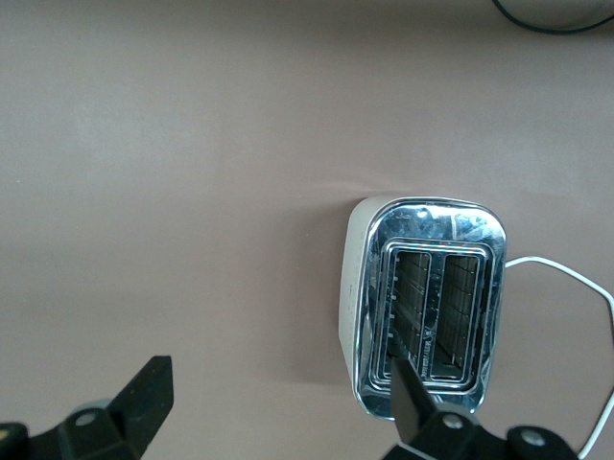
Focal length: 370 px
Please report the distance between the lens and the toaster @ (428, 303).
Answer: ~15.4 in.
